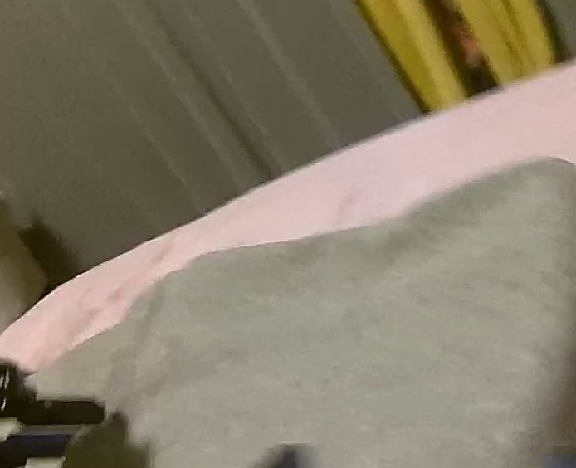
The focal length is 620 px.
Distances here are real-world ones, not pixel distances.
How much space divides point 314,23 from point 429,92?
27.9 centimetres

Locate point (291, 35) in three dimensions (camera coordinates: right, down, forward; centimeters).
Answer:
(-0.6, -42.0, 127.2)

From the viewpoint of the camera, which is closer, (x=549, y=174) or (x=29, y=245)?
(x=549, y=174)

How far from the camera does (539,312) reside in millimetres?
207

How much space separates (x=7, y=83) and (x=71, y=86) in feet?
0.819

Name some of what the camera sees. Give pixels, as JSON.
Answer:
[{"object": "pants", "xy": [420, 315]}]

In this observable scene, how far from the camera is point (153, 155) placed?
1597 millimetres

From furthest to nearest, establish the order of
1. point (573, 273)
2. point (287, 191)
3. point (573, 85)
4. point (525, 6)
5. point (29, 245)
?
point (29, 245) → point (525, 6) → point (287, 191) → point (573, 85) → point (573, 273)

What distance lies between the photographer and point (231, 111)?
4.730 feet

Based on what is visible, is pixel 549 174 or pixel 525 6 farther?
pixel 525 6

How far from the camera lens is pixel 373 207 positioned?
0.467m

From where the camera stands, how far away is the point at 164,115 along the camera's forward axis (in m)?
1.511

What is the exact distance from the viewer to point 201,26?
1339mm

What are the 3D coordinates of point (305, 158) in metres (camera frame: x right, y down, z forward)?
(0.038, -0.173, 1.430)

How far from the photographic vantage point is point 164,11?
134.4 cm

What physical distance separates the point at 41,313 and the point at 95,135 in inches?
34.39

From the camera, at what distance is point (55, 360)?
597 mm

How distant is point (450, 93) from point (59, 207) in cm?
121.9
